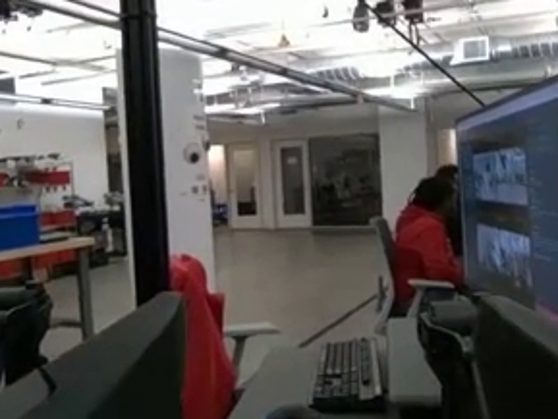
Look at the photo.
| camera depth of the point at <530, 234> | 1.10 m |
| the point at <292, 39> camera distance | 5.32 m |
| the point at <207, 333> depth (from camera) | 1.89 m |
